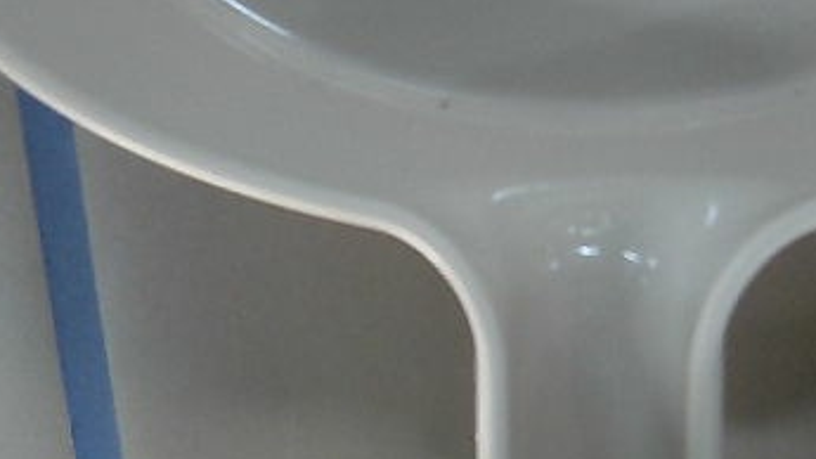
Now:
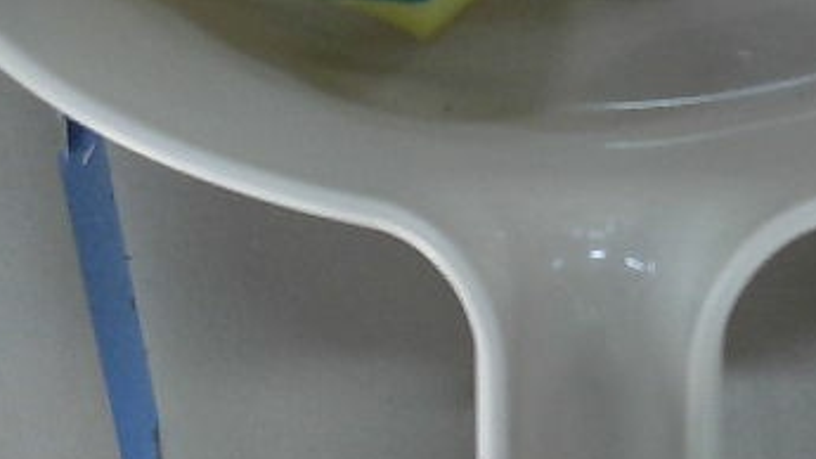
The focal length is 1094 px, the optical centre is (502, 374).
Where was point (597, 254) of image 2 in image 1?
moved
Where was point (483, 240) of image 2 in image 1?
moved
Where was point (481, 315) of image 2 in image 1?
moved
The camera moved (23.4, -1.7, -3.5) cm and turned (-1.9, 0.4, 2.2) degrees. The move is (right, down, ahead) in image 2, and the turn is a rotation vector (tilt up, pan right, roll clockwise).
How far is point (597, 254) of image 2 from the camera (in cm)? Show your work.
Match in image 1: it moved, so can't triangulate
Estimated depth ≈ 14.5 cm
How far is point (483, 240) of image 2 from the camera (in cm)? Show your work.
Match in image 1: it moved, so can't triangulate
Estimated depth ≈ 14.4 cm
